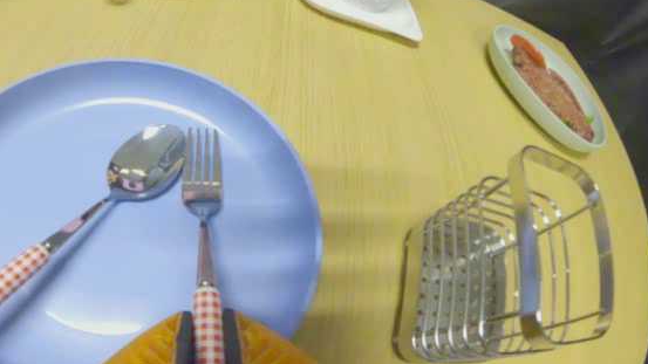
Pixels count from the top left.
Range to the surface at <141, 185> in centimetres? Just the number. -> 18.2
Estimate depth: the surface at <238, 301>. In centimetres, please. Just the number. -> 17.5
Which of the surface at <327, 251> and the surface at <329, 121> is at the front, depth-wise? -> surface at <327, 251>
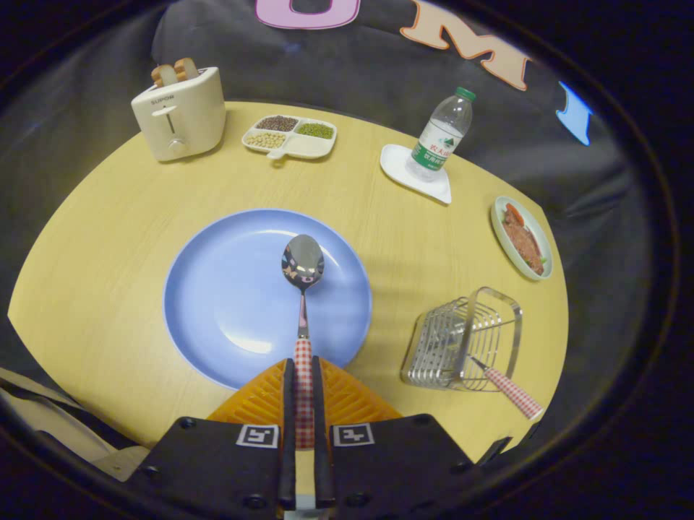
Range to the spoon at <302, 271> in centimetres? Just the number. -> 20.7
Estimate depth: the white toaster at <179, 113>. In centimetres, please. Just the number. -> 21.6
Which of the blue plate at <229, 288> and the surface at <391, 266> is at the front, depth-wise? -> blue plate at <229, 288>
